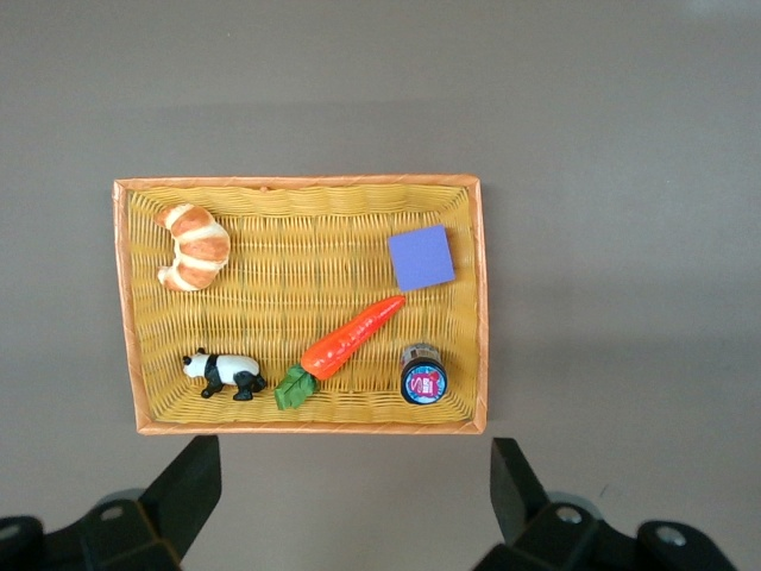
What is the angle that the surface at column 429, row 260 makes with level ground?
2°
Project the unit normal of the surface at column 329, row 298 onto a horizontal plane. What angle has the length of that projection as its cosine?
89°
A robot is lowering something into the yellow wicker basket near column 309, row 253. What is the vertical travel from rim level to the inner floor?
0.064 m
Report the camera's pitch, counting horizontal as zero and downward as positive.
85°
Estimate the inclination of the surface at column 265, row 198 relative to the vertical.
28°
